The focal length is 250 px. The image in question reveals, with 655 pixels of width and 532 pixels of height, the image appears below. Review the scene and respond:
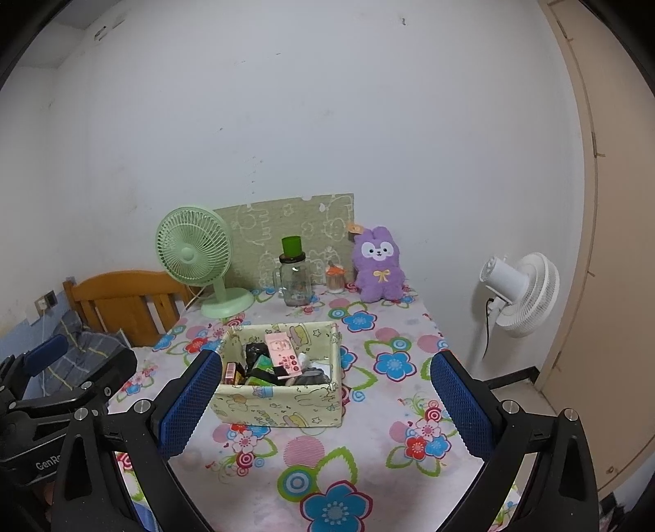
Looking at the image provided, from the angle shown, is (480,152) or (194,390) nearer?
(194,390)

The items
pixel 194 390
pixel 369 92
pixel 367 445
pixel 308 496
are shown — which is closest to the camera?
pixel 194 390

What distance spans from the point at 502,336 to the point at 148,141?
1.632 m

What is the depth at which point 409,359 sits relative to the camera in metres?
0.452

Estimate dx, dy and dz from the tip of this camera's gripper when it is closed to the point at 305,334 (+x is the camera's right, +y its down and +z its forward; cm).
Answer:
(-3.6, 5.7, 30.4)

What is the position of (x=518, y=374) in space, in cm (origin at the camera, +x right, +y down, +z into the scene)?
(108.6, 52.6, 103.5)

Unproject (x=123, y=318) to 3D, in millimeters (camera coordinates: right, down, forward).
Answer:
(-929, 172, 871)

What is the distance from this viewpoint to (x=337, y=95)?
1.946ft

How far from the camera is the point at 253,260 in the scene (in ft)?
2.627

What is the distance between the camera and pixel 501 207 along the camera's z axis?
70.5 centimetres

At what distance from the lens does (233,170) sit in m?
0.685

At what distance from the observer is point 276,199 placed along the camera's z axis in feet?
2.377

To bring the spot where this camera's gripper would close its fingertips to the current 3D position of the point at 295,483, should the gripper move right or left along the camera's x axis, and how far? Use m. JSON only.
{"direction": "left", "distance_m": 0.040}

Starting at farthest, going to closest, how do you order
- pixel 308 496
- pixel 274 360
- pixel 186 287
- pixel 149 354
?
pixel 186 287 → pixel 149 354 → pixel 274 360 → pixel 308 496

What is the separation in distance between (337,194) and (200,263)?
431 mm

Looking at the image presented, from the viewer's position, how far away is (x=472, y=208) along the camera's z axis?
0.714m

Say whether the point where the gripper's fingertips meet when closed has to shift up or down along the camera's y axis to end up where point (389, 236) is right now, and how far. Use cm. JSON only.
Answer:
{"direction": "up", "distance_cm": 16.7}

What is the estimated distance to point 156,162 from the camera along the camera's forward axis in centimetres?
65.6

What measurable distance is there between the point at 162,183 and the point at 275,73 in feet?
1.699

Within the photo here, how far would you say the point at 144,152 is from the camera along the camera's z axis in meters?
0.637

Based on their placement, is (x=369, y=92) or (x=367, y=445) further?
(x=369, y=92)

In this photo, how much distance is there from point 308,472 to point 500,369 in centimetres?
120.0

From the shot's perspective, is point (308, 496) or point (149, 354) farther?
point (149, 354)

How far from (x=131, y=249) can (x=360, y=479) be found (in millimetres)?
1042

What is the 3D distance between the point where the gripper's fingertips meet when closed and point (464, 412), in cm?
7.6

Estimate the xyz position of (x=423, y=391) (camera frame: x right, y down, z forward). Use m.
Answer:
(0.164, 0.186, 0.373)

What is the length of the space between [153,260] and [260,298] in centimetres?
47.2
